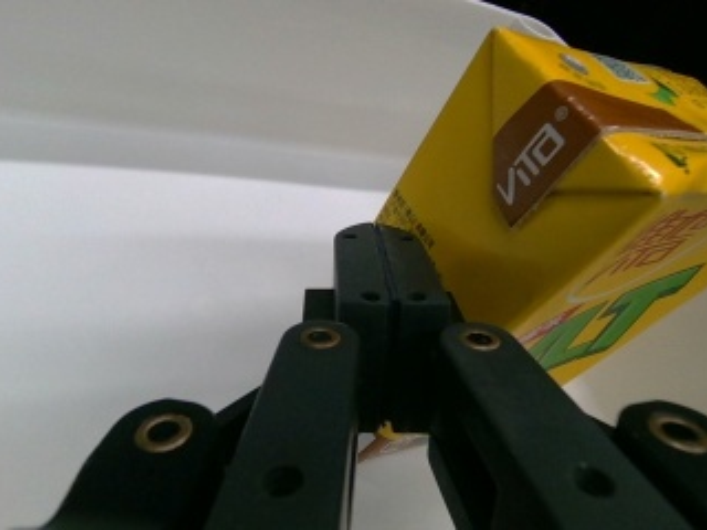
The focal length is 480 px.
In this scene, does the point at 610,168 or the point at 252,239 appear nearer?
the point at 610,168

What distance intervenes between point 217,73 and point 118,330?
0.106m

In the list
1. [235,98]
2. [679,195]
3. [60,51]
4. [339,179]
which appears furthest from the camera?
[339,179]

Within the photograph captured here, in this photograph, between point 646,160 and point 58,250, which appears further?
point 58,250

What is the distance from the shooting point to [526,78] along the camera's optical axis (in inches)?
3.18

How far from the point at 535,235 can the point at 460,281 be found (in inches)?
0.82

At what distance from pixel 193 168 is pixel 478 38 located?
13.4 cm

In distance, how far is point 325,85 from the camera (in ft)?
0.665

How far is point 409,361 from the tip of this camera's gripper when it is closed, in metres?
0.035

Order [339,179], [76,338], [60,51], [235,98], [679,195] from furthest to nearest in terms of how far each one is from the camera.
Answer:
[339,179], [235,98], [60,51], [76,338], [679,195]

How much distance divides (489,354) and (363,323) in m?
0.021

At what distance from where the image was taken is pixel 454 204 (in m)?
0.098

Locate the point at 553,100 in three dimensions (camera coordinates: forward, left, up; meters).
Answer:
(0.076, -0.032, 0.026)

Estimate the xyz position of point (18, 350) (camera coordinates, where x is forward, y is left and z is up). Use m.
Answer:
(0.125, 0.090, -0.023)

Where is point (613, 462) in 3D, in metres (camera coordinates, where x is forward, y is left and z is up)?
(0.051, -0.027, -0.021)

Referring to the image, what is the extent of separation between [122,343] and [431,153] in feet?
0.332

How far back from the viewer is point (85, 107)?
179 mm

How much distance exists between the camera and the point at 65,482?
0.110 m

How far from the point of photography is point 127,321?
0.462 ft

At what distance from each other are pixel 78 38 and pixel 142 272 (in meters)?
0.086

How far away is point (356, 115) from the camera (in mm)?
218

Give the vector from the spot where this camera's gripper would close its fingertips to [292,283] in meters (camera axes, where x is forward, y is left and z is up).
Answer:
(0.061, 0.029, -0.005)

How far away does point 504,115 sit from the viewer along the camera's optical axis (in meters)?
0.085

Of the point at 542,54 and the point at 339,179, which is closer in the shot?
the point at 542,54

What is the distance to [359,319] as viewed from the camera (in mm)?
80

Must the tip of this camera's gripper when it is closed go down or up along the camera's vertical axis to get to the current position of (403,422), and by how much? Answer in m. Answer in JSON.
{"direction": "down", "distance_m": 0.027}

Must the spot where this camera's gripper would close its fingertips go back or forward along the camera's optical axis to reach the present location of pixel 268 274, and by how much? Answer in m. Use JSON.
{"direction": "forward", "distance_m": 0.059}
